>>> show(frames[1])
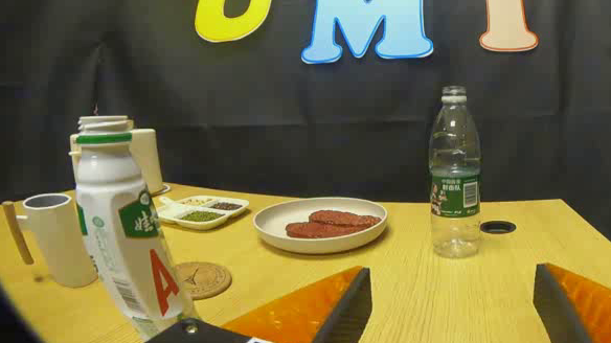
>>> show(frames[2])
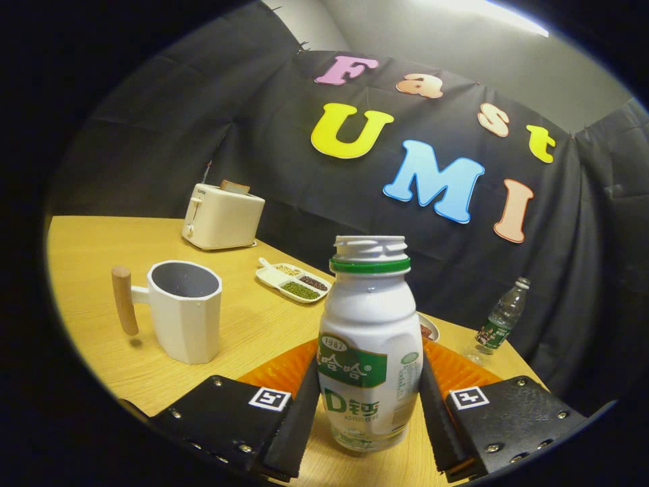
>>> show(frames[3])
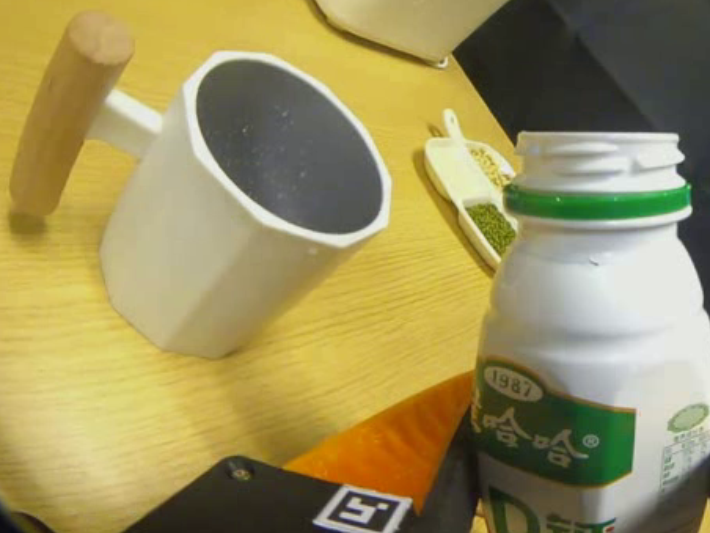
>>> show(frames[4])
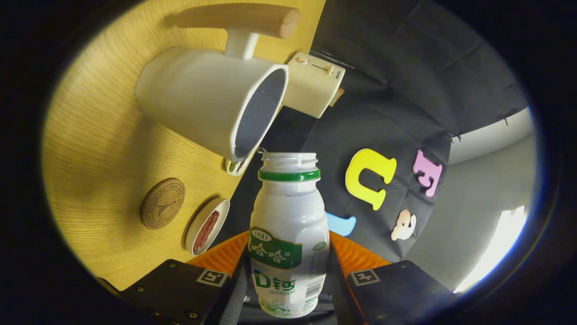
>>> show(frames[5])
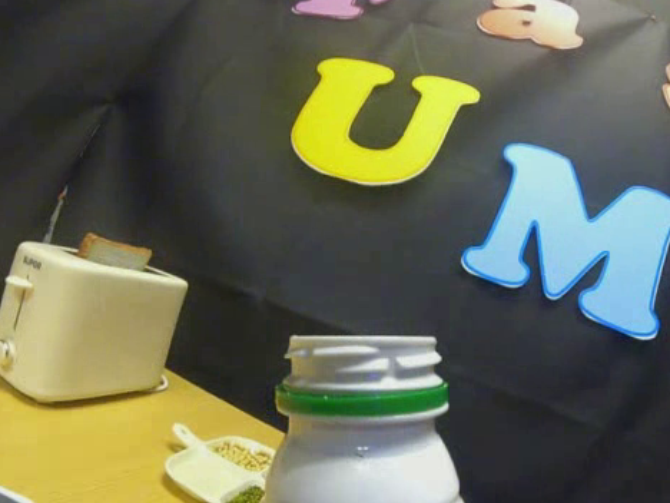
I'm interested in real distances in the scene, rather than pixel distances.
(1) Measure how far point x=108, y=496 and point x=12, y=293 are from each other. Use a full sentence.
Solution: Measured point to point, point x=108, y=496 and point x=12, y=293 are 287 mm apart.
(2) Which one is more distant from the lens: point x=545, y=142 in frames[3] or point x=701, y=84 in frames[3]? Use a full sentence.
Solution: Measured from the camera, the farther of point x=545, y=142 in frames[3] and point x=701, y=84 in frames[3] is point x=701, y=84 in frames[3].
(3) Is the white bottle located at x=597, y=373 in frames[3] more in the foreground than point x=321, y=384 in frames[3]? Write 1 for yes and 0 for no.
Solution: 1
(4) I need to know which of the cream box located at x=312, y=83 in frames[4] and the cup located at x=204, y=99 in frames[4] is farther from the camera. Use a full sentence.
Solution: Between the cup located at x=204, y=99 in frames[4] and the cream box located at x=312, y=83 in frames[4], the one that lies farther from the camera is the cream box.
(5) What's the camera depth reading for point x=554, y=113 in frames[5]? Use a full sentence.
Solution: Point x=554, y=113 in frames[5] lies at roughly 690 mm from the camera.
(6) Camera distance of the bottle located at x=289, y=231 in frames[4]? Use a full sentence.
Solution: In camera coordinates, the bottle located at x=289, y=231 in frames[4] has a depth of 89 mm.
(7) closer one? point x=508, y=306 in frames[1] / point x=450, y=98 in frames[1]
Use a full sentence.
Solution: Looking at point x=508, y=306 in frames[1] and point x=450, y=98 in frames[1], what sits nearer the lens is point x=508, y=306 in frames[1].
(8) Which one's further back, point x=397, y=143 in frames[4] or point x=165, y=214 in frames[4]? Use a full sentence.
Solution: Between point x=397, y=143 in frames[4] and point x=165, y=214 in frames[4], the object deeper in the scene is point x=397, y=143 in frames[4].
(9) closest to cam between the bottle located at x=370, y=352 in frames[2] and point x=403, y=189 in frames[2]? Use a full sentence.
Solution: Of the bottle located at x=370, y=352 in frames[2] and point x=403, y=189 in frames[2], the lower depth value goes to the bottle located at x=370, y=352 in frames[2].
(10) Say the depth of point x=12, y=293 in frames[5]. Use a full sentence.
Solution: In camera coordinates, point x=12, y=293 in frames[5] has a depth of 435 mm.
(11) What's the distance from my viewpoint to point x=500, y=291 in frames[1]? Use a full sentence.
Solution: The distance from the camera to point x=500, y=291 in frames[1] is 259 mm.
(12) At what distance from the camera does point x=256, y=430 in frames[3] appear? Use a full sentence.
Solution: In camera coordinates, point x=256, y=430 in frames[3] has a depth of 199 mm.
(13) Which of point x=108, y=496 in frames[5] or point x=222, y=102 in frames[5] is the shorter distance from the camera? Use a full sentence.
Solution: Checking point x=108, y=496 in frames[5] against point x=222, y=102 in frames[5], the one with less depth is point x=108, y=496 in frames[5].
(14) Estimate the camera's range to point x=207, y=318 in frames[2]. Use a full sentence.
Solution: The distance between the lens and point x=207, y=318 in frames[2] is 186 mm.
